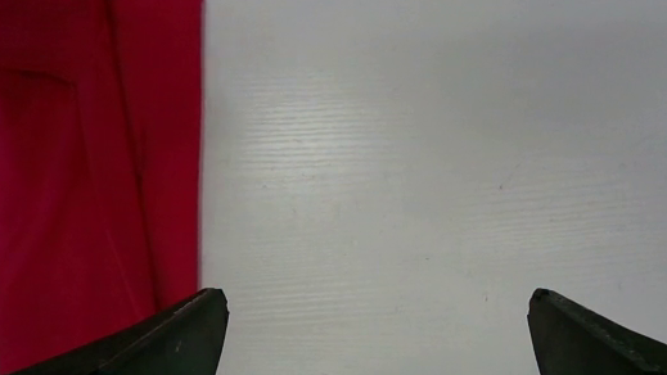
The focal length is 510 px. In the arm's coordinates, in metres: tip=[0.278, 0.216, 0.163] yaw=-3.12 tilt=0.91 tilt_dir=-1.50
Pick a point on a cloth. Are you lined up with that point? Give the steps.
Cloth: at (91, 8)
Where the gripper would land if lowered vertically: (396, 278)
Gap right in the picture ~ -0.195 m
Gap up in the picture ~ 0.174 m
Picture right, in the arm's axes = (cos(yaw), sin(yaw)) = (cos(-3.12), sin(-3.12)) = (-1.000, -0.022)
Picture up, in the arm's axes = (-sin(yaw), cos(yaw)) = (0.022, -1.000)
Move = gap right * picture right + gap up * picture up = -0.195 * (-1.000, -0.022) + 0.174 * (0.022, -1.000) = (0.199, -0.170) m
New position = tip + move = (0.278, 0.216) + (0.199, -0.170) = (0.477, 0.046) m
Distance to move = sqrt(0.199**2 + (-0.170)**2) = 0.262 m
Lined up (within 0.02 m)? 0.262 >= 0.02, so no
